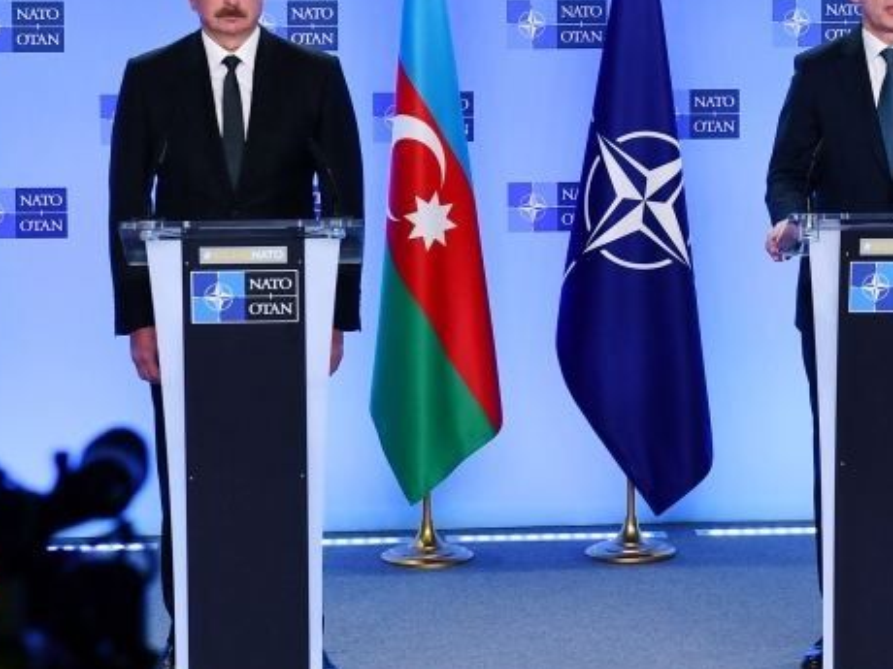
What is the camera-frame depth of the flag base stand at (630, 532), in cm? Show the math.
Opposite edges: (634, 488), (591, 559)
Physical size parallel to the image plane ≈ 26.3 cm
Apparent size = sqrt((634 - 591)^2 + (559 - 488)^2) = 83 px
Focal length ≈ 1980 px
Distance = focal length * physical size / apparent size = 1980 * 26.3 / 83 = 627.4 cm
